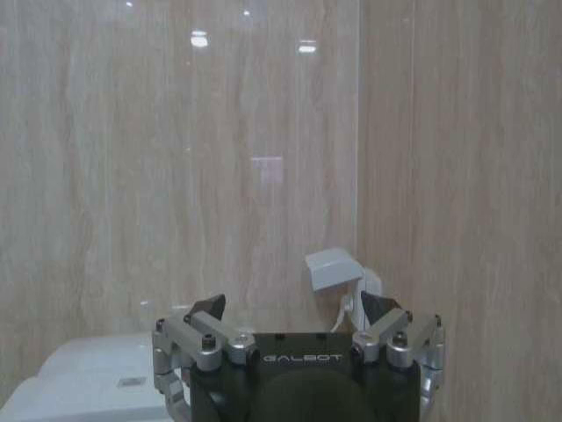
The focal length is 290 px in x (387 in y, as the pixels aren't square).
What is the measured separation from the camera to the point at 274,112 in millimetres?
672

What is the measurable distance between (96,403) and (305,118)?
1.837 feet

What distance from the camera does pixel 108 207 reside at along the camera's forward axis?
2.068ft

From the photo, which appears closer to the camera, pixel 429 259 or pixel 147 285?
pixel 429 259

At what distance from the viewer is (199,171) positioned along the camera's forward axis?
0.653 m

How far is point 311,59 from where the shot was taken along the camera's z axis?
0.681 metres

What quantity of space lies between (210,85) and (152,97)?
0.425 feet

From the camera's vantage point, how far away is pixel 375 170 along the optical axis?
586 millimetres

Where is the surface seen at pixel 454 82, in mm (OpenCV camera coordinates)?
(215, -125, 354)

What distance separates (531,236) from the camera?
0.823 ft

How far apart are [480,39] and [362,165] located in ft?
1.154

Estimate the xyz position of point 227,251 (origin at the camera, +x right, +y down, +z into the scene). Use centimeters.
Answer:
(-12.5, 6.0, 66.0)

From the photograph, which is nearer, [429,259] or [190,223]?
[429,259]

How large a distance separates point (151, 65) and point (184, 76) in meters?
0.074

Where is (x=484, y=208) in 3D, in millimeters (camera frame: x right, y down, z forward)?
(217, -6, 305)

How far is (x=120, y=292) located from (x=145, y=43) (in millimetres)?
419

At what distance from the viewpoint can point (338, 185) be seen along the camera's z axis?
27.15 inches

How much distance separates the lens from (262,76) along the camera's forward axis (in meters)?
0.669

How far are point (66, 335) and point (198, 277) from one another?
0.292 metres

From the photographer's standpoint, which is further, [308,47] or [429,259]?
[308,47]

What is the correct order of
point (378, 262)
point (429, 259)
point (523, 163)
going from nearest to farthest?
point (523, 163)
point (429, 259)
point (378, 262)

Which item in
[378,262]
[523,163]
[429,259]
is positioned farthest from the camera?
[378,262]

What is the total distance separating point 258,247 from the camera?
2.191 ft
